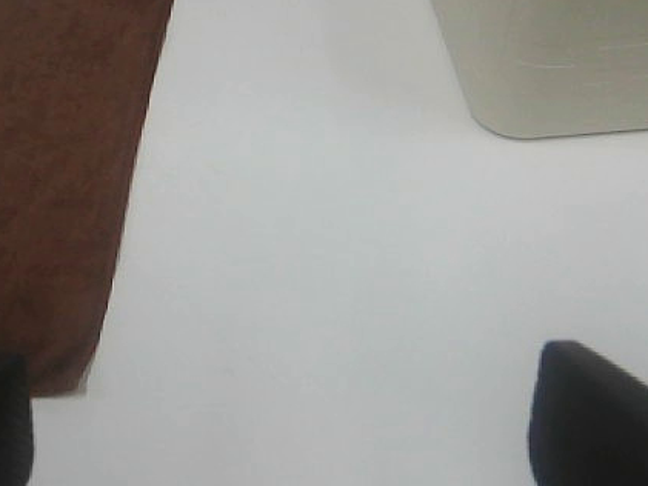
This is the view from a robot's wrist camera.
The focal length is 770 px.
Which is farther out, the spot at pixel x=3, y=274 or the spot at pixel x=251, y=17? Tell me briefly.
Farther: the spot at pixel x=251, y=17
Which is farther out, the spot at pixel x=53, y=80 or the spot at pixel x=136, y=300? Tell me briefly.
Farther: the spot at pixel x=53, y=80
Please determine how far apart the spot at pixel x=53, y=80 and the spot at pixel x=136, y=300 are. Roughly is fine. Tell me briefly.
Roughly 152 mm in a straight line.
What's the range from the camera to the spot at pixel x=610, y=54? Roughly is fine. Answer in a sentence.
The camera is 362 mm from the spot at pixel x=610, y=54.
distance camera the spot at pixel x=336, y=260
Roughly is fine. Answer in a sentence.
I'd estimate 358 mm.
